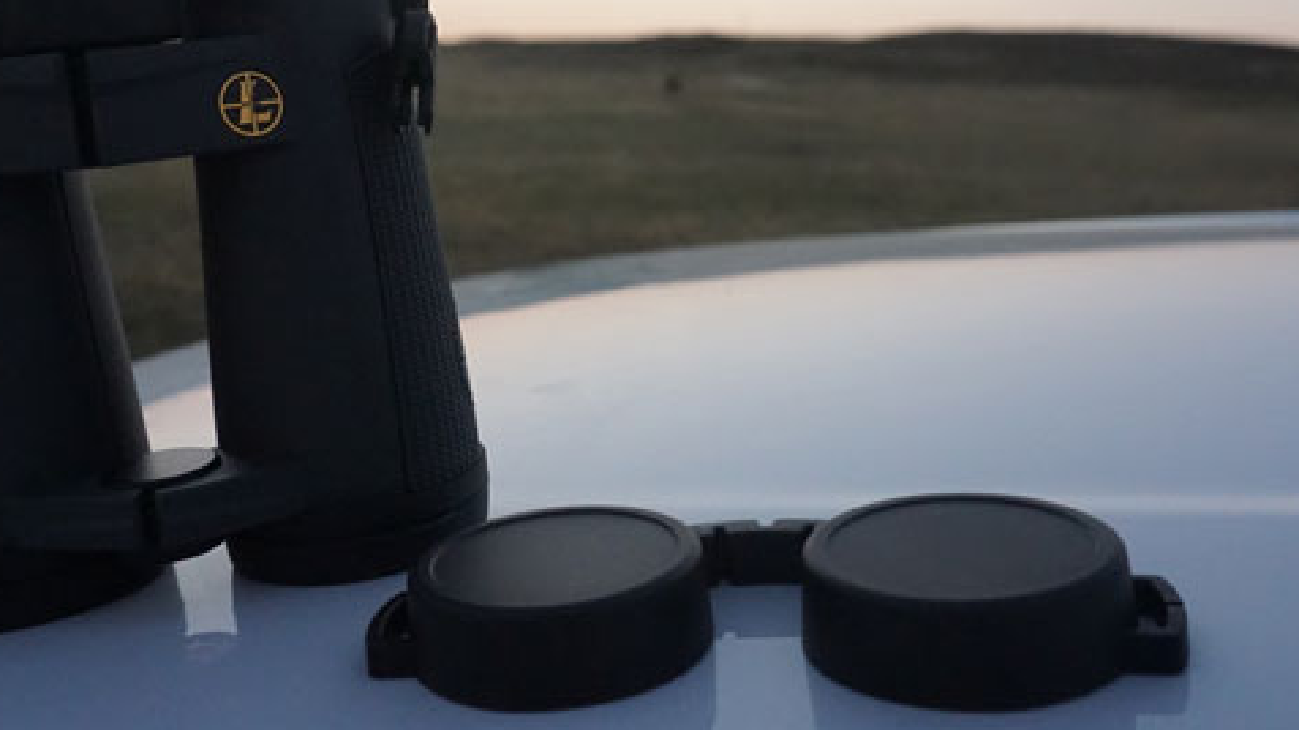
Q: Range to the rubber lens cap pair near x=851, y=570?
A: 27.7 cm
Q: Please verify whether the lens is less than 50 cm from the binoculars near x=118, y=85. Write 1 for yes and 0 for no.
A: 1
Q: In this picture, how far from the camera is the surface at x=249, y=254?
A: 33.6 cm
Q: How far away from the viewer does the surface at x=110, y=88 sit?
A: 32.3 cm
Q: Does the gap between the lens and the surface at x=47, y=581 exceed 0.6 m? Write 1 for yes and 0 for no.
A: 0
